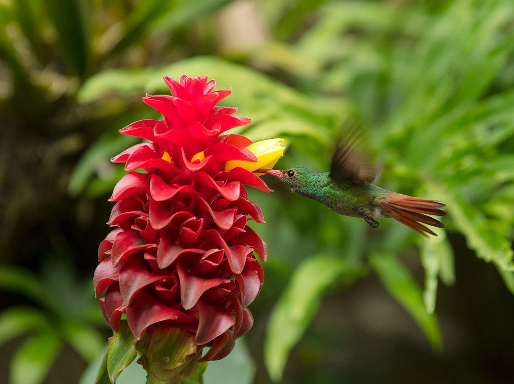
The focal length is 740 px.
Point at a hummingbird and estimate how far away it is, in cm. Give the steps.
Pixel: (359, 190)
Opposite edges: (257, 170), (443, 225)
Apparent span = √((443 - 257)² + (225 - 170)²) = 194 px
Real span ≈ 10.2 cm
Distance = focal length · real span / apparent span = 740 · 10.2 / 194 = 38.9 cm
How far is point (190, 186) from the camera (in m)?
0.330
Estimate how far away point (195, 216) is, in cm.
33.4
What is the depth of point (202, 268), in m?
0.333
